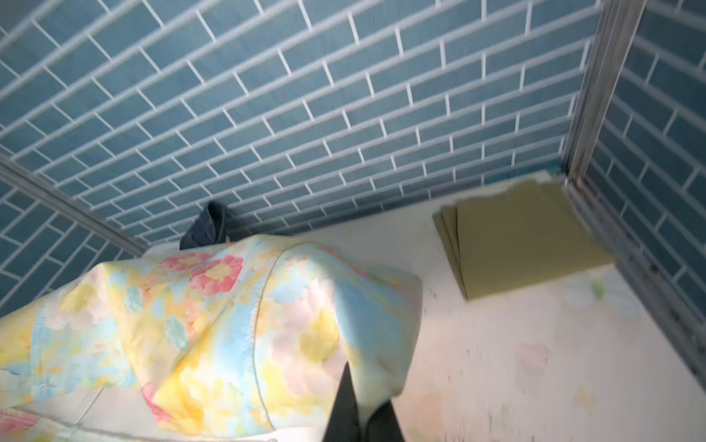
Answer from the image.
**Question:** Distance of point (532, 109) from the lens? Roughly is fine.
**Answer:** 48 centimeters

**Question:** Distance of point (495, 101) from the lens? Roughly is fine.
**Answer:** 47 centimeters

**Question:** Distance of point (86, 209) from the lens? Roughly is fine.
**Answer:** 70 centimeters

